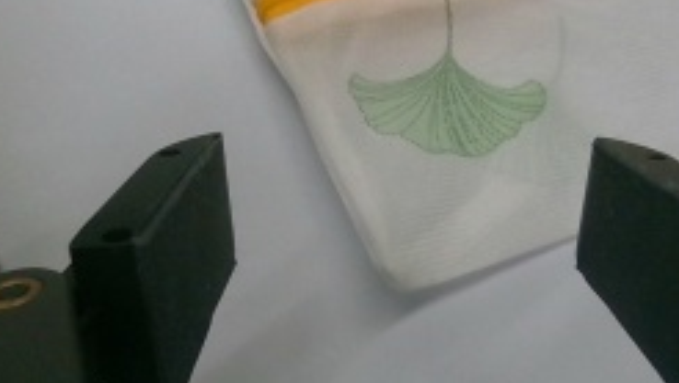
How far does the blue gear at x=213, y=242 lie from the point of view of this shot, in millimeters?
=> Can't see any blue gear.
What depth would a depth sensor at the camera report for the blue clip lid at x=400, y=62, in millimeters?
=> Not in view.
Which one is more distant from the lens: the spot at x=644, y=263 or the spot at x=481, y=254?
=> spot at x=481, y=254
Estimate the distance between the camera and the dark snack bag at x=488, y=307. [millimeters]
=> Not in view.
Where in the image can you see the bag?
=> x=553, y=15
